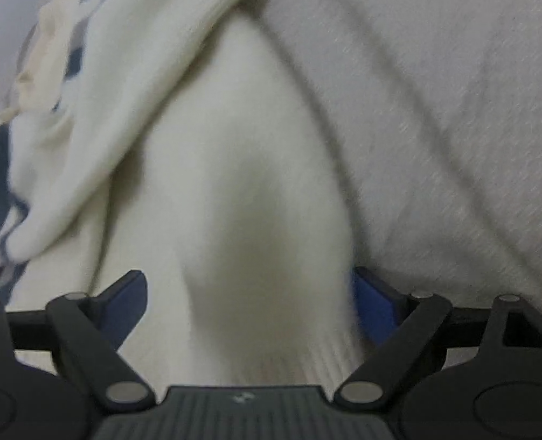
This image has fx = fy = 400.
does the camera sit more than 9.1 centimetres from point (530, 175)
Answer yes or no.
Yes
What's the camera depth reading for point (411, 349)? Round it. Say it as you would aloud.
Seven centimetres
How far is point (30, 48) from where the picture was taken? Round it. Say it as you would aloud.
Sixty-five centimetres
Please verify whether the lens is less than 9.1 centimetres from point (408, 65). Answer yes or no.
No
